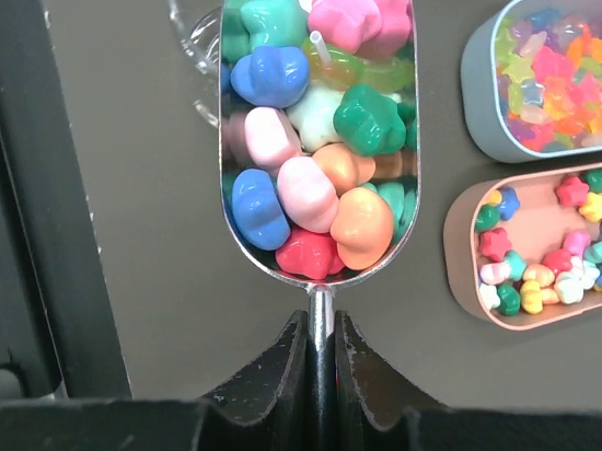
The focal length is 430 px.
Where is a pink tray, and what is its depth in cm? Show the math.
Location: (539, 227)
Opposite edges: (556, 170), (579, 313)
Size in the image = √((579 - 556)² + (313 - 170)²) = 145 px
Actual size ≈ 10.7 cm
Depth = focal length · actual size / size in the image = 430 · 10.7 / 145 = 31.7 cm
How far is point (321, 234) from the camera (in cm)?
12.6
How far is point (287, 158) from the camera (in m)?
0.124
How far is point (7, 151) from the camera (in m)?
0.238
